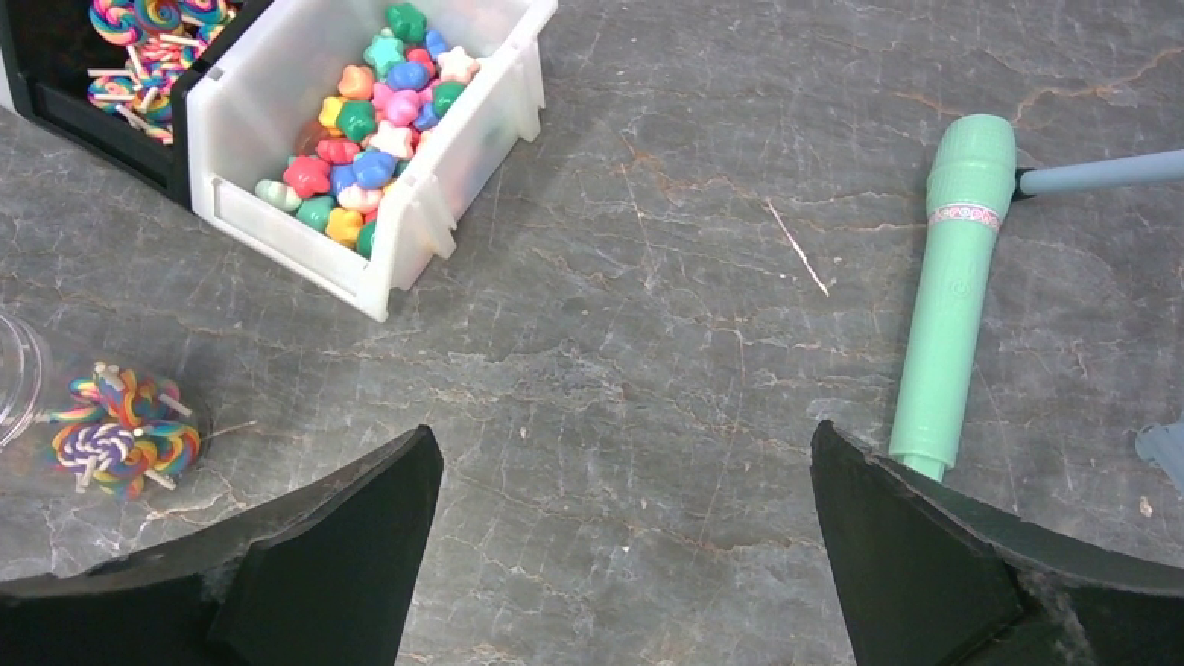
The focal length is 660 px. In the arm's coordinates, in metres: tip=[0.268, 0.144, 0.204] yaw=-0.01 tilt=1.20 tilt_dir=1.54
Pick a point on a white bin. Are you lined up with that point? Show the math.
White bin: at (256, 99)
Going straight down, the gripper lands at: (614, 519)
Error right in the image ≈ -0.183 m
Error up in the image ≈ 0.202 m
Image right, in the arm's axes = (cos(yaw), sin(yaw)) = (cos(-0.01), sin(-0.01)) = (1.000, -0.010)
Image up, in the arm's axes = (-sin(yaw), cos(yaw)) = (0.010, 1.000)
Move = error right × image right + error up × image up = -0.183 × (1.000, -0.010) + 0.202 × (0.010, 1.000) = (-0.181, 0.204) m
Goal = tip + move = (0.268, 0.144) + (-0.181, 0.204) = (0.087, 0.348) m
Length of the move = √((-0.181)² + 0.204²) = 0.273 m
Lined up (within 0.02 m)? 0.273 ≥ 0.02, so no
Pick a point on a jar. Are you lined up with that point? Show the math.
Jar: at (94, 421)
Going straight down, the gripper lands at: (614, 519)
Error right in the image ≈ -0.225 m
Error up in the image ≈ 0.035 m
Image right, in the arm's axes = (cos(yaw), sin(yaw)) = (cos(-0.01), sin(-0.01)) = (1.000, -0.010)
Image up, in the arm's axes = (-sin(yaw), cos(yaw)) = (0.010, 1.000)
Move = error right × image right + error up × image up = -0.225 × (1.000, -0.010) + 0.035 × (0.010, 1.000) = (-0.225, 0.037) m
Goal = tip + move = (0.268, 0.144) + (-0.225, 0.037) = (0.043, 0.181) m
Length of the move = √((-0.225)² + 0.037²) = 0.228 m
Lined up (within 0.02 m)? 0.228 ≥ 0.02, so no
